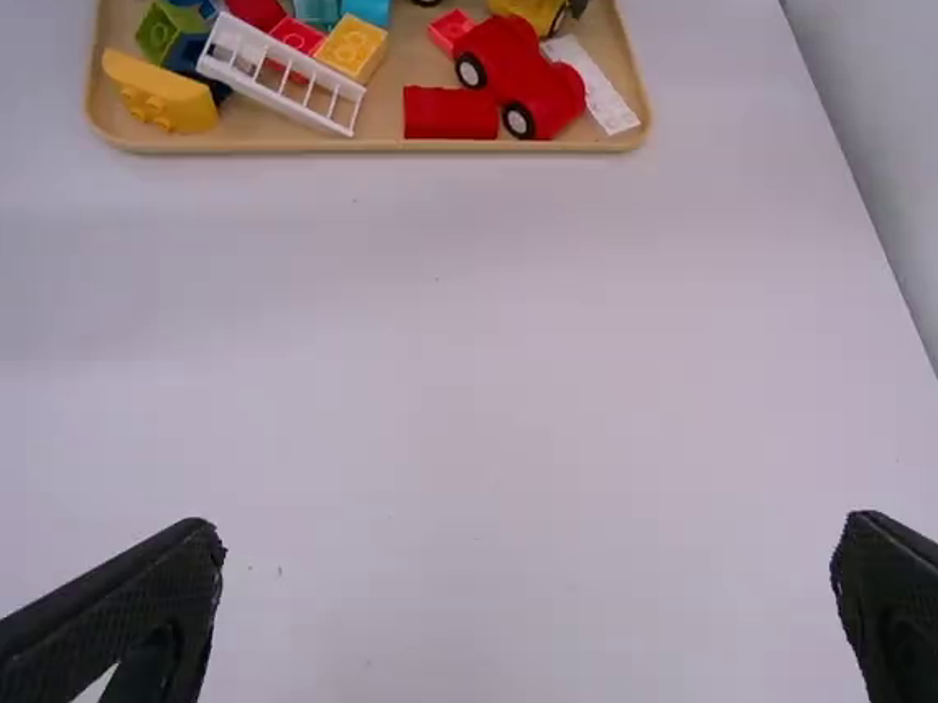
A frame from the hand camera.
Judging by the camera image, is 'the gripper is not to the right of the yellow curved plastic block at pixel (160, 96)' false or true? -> false
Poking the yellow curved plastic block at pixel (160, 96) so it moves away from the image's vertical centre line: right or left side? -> right
